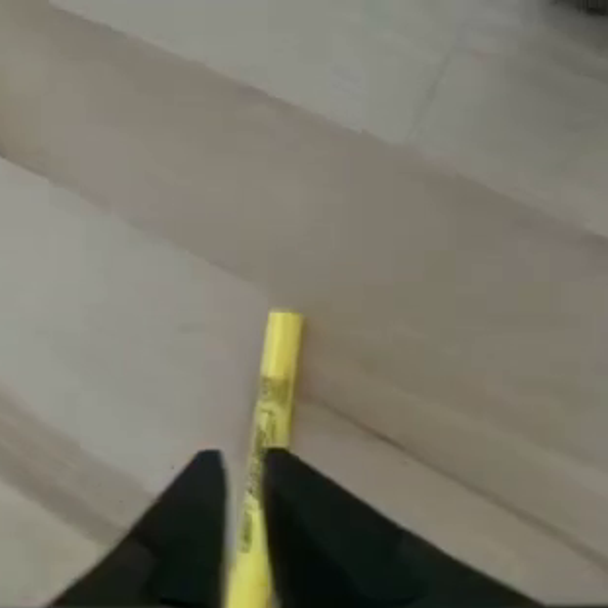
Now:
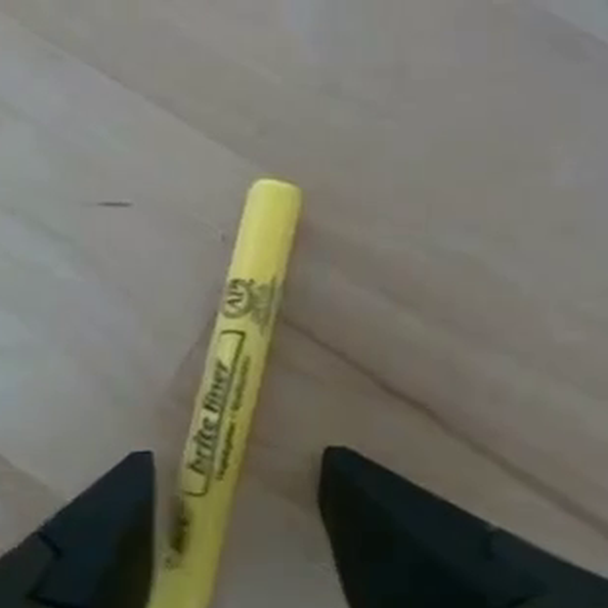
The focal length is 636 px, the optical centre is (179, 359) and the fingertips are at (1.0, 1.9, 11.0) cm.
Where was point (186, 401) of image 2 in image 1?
[245, 452]
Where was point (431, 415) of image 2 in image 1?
[407, 449]
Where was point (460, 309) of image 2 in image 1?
[421, 381]
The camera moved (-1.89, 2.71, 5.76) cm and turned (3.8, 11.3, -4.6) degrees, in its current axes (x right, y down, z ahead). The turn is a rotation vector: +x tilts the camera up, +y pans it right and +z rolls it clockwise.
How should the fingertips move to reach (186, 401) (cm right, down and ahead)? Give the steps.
Match in image 1: (245, 452)
Lens distortion: small
Without the rotation = (245, 452) rotated by (-3.8, -11.3, 4.6) degrees = (110, 496)
Shift in y = 496 - 401 = 95 px
Pixels from centre = 496 - 359 = 137 px
Depth = (focal length × move down - pixels from centre × move ahead) / shift = (636 × 2.71 - 137 × 5.76) / 95 = (1723.56 - 789.12) / 95 = 934.44 / 95 = 9.8 cm
Right of the camera = (x - centre x) × depth / focal length = (186 - 179) × 9.8 / 636 = 0.1 cm
Down from the camera = (y - centre y) × depth / focal length = (401 - 359) × 9.8 / 636 = 0.6 cm
Offset = (right, down, depth) - fingertips = (0.1, 0.6, 9.8) - (1.0, 1.9, 11.0) = (-0.9, -1.3, -1.2) cm
Between the fingers? maybe
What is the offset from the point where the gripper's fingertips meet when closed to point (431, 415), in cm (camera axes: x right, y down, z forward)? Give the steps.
Match in image 1: (407, 449)
Lens distortion: small
Without the rotation = (407, 449) rotated by (-3.8, -11.3, 4.6) degrees = (266, 500)
Shift in x = 266 - 431 = -165 px
Pixels from centre = 266 - 179 = 87 px
Depth = (focal length × move right - pixels from centre × move ahead) / shift = (636 × (-1.89) - 87 × 5.76) / (-165) = (-1202.04 - 501.12) / (-165) = -1703.16 / (-165) = 10.3 cm
Right of the camera = (x - centre x) × depth / focal length = (431 - 179) × 10.3 / 636 = 4.1 cm
Down from the camera = (y - centre y) × depth / focal length = (415 - 359) × 10.3 / 636 = 0.9 cm
Offset = (right, down, depth) - fingertips = (4.1, 0.9, 10.3) - (1.0, 1.9, 11.0) = (3.1, -1.0, -0.7) cm
Between the fingers? maybe
